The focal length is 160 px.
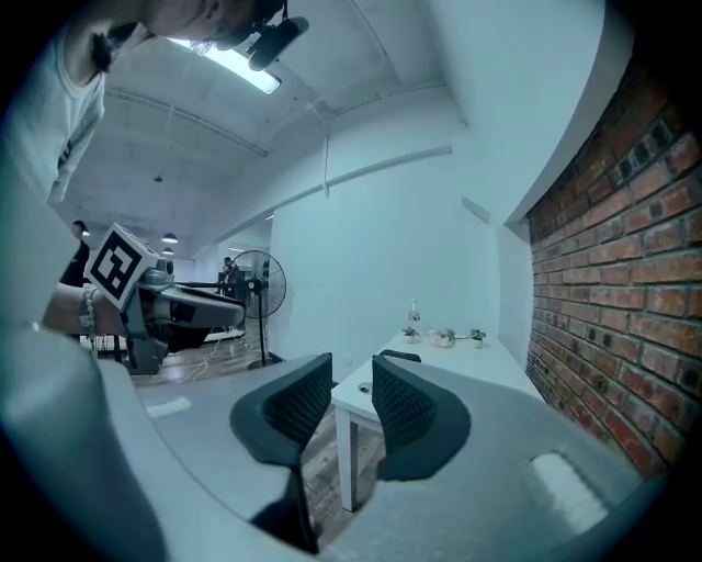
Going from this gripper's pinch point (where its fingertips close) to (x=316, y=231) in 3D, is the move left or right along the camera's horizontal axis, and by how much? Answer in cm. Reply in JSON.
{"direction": "left", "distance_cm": 35.0}

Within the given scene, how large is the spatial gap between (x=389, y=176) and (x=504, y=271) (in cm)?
106.0

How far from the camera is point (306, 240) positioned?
1.668 metres

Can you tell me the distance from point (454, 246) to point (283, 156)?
2429 mm

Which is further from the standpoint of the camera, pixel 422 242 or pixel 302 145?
pixel 302 145

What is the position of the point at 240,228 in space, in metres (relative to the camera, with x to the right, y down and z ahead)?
(-2.079, -0.895, 2.696)

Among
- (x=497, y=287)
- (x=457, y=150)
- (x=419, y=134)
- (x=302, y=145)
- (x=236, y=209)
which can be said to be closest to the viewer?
(x=497, y=287)

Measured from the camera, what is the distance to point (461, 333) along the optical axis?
92.1cm

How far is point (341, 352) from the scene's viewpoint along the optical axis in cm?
141.0

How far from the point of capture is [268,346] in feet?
6.717

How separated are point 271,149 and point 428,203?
2.524 m

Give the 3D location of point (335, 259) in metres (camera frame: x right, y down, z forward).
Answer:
(-0.153, -0.154, 1.469)

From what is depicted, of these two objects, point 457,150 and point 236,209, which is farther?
point 236,209

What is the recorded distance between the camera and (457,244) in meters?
0.959

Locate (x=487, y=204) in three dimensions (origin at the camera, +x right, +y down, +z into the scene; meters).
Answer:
(0.779, -0.415, 0.756)

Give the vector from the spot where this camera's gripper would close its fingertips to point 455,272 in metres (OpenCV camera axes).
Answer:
(0.670, -0.079, 0.858)

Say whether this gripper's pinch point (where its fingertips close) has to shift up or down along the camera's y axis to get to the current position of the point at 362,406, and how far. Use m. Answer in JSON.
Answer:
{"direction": "down", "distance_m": 0.269}

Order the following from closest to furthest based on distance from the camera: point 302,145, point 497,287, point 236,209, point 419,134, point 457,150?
1. point 497,287
2. point 457,150
3. point 419,134
4. point 302,145
5. point 236,209

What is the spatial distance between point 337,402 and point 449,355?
509mm

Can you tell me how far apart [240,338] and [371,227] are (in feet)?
10.024

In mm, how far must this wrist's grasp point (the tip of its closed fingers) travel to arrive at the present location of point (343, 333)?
1371

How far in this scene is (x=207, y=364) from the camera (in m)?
1.562

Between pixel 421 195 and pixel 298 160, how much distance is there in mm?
1591

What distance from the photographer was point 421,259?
3.553 feet

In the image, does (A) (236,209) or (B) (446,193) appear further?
(A) (236,209)

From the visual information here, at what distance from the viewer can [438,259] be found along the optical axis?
1.026 m

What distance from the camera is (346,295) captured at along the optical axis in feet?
4.587
